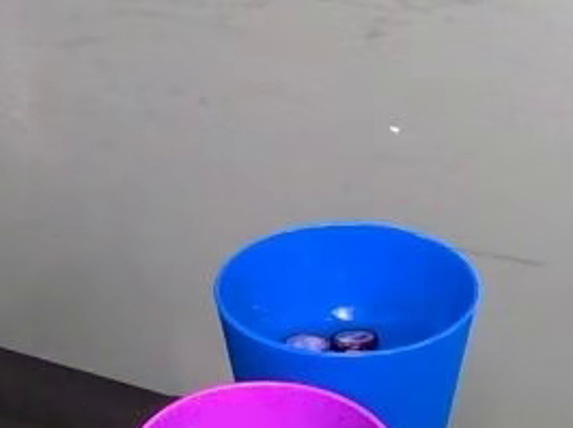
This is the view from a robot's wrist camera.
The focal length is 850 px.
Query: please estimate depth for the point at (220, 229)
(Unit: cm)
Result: roughly 74.4 centimetres
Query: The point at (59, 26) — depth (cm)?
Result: roughly 71.0 centimetres
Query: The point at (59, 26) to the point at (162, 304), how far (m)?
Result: roughly 0.282 metres
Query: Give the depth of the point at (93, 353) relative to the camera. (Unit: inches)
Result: roughly 35.7 inches
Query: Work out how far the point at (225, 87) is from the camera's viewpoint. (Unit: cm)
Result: roughly 67.0 centimetres
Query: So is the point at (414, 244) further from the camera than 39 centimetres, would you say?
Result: nope
